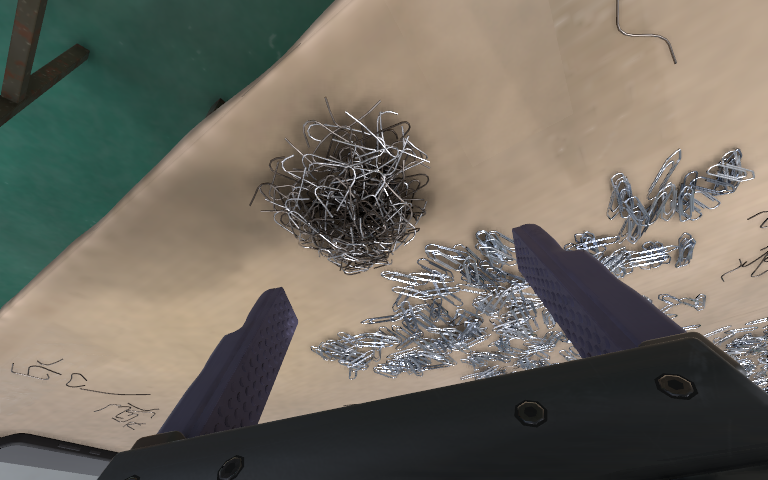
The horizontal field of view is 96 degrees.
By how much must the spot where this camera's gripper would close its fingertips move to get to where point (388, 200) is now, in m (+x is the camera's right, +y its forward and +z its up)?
(-0.004, 0.004, 0.034)

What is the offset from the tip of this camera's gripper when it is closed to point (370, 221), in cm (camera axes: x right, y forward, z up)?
(-1.3, 2.2, 2.6)

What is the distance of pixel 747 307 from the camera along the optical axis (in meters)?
0.314

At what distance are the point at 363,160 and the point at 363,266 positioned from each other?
75mm

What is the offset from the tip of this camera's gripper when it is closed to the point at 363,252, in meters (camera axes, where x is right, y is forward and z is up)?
(-0.017, 0.032, 0.010)

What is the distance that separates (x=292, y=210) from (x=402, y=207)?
0.052 metres

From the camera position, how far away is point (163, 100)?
868 mm

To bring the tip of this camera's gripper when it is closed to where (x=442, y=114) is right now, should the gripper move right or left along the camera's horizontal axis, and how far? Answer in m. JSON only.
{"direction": "right", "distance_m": 0.019}

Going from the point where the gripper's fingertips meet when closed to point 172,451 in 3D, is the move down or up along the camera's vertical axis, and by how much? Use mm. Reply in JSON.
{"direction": "down", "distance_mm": 24}

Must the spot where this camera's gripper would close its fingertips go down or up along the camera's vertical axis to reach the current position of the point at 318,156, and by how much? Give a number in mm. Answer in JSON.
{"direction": "up", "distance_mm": 52}

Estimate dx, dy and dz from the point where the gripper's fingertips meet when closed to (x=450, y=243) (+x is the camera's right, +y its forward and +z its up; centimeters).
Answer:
(3.4, 5.8, 1.4)

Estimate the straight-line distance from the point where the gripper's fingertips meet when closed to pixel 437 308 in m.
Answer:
0.118

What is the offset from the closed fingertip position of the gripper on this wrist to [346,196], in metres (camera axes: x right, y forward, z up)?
(-0.023, 0.003, 0.036)

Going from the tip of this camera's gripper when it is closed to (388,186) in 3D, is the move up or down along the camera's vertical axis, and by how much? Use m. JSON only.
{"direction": "up", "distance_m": 0.041}

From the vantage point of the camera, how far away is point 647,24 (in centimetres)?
13.0

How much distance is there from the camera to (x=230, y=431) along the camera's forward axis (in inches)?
2.64

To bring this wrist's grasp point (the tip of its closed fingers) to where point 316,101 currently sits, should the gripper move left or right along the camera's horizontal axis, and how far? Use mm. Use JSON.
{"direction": "left", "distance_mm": 33}

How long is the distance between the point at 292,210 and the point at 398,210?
0.051 m

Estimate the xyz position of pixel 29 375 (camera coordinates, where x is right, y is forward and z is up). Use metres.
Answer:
(-0.280, 0.275, -0.107)

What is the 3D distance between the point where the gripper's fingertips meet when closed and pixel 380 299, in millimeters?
98
